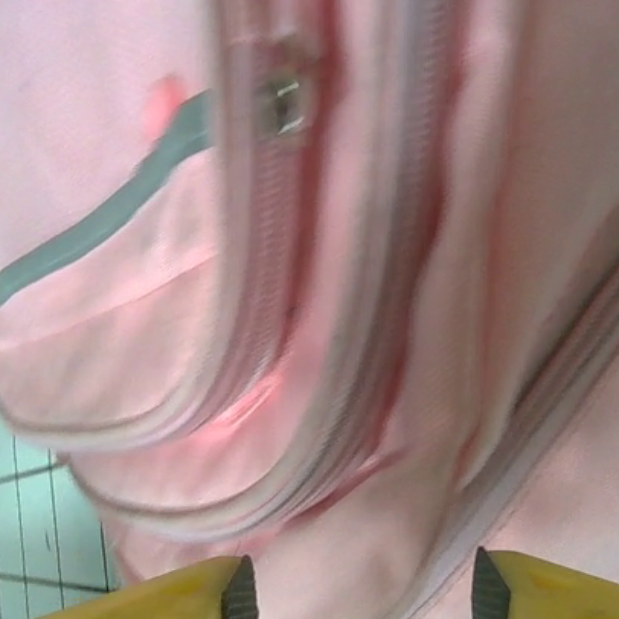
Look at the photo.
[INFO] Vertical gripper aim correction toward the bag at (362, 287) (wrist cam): up
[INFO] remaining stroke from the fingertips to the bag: 28 mm
